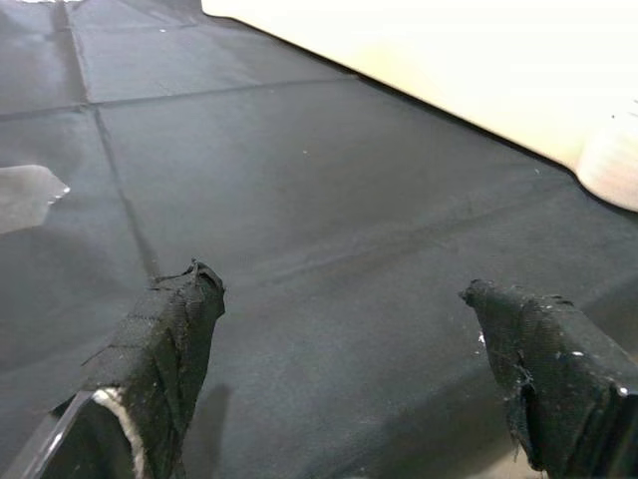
3D distance between the spot at pixel <249, 381> and the spot at pixel <87, 41> ... 39.7 cm
the spot at pixel <426, 165> z-depth ... 25.7 cm
line length the spot at pixel <170, 43> to the spot at pixel <505, 278> ... 38.0 cm
the spot at pixel <170, 43> vs the spot at pixel <544, 151> closest ... the spot at pixel <544, 151>
lens-to-spot at pixel <314, 103> distance ... 32.0 cm
